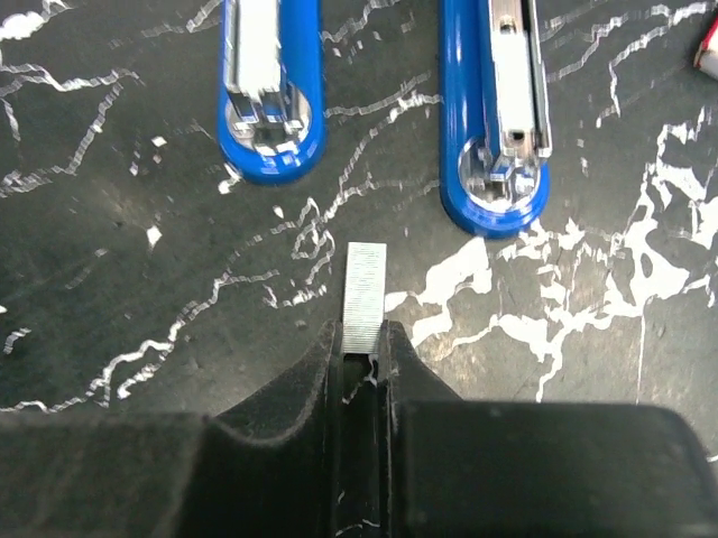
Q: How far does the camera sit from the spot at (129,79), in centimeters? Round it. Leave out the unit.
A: 18
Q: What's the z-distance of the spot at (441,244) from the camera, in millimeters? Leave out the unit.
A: 167
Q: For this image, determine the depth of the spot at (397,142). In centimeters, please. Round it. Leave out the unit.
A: 18
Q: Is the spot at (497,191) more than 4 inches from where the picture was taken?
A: yep
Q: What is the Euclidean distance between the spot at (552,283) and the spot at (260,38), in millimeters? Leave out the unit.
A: 123
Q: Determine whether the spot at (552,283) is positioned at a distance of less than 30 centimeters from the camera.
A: yep
